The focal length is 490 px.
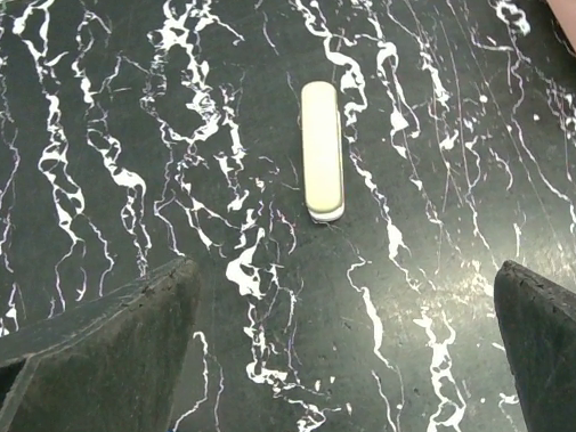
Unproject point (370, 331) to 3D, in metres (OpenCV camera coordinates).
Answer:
(0.064, 0.089, 0.378)

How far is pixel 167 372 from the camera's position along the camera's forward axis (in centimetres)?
12.9

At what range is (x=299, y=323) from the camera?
15.34 inches

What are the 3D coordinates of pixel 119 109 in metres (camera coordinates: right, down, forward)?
(-0.155, -0.100, 0.483)

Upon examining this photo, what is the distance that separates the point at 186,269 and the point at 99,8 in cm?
47.7

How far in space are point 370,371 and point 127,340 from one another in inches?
11.54

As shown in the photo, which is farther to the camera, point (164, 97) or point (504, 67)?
point (164, 97)

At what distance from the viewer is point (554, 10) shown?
16.69 inches

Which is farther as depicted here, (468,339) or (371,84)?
(371,84)

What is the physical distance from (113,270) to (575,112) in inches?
16.53

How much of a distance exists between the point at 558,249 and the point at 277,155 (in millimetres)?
248

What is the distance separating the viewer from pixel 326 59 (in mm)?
463

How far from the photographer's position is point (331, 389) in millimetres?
370

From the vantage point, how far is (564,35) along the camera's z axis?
42.9 cm

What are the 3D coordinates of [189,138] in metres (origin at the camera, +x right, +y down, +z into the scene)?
(-0.086, -0.070, 0.460)

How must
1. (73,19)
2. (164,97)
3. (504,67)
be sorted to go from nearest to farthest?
(504,67) < (164,97) < (73,19)

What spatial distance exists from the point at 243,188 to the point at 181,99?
11.2 centimetres

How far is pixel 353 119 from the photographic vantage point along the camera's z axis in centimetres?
43.8

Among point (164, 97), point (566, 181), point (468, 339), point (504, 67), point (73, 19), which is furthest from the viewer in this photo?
point (73, 19)

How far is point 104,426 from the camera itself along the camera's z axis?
0.324ft

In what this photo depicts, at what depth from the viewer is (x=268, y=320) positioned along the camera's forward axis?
0.395 metres

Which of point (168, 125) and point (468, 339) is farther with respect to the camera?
point (168, 125)

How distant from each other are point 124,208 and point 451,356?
299 millimetres
